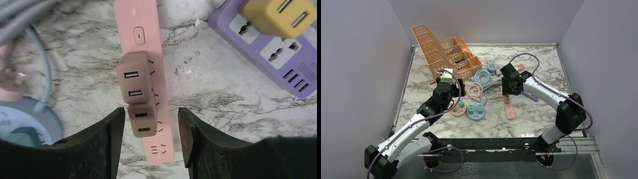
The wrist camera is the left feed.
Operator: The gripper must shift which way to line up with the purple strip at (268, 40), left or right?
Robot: right
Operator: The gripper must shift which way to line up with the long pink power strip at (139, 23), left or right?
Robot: left
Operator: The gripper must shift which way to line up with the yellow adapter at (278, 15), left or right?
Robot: right
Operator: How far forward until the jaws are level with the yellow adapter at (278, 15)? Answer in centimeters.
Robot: 3.9 centimeters
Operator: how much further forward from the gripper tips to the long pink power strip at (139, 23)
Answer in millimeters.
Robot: 78 millimeters
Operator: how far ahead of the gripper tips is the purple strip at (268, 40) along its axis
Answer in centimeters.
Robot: 6.9 centimeters
